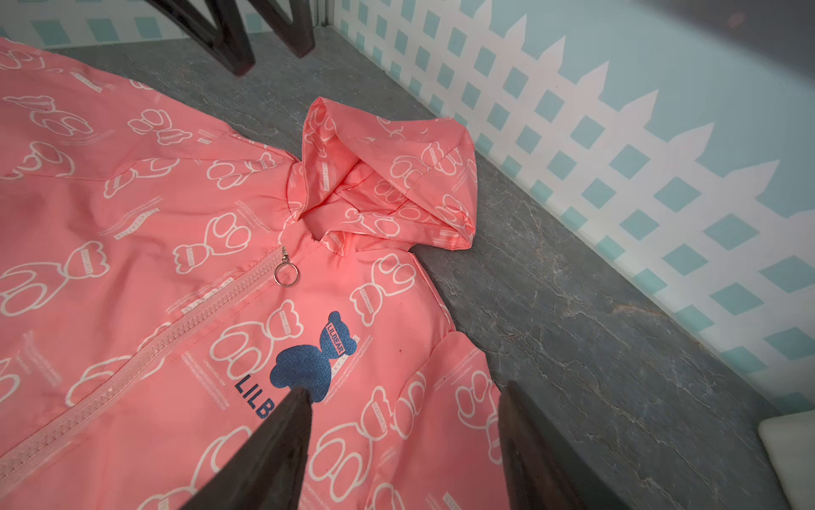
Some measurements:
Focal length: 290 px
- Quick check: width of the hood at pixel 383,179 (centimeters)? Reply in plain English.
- To fit around the hood at pixel 383,179, the fingers should spread 20.6 cm.
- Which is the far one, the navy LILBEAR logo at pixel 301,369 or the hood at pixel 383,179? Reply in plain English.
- Comparing how far the navy LILBEAR logo at pixel 301,369 and the hood at pixel 383,179 are from the camera, the farther is the hood.
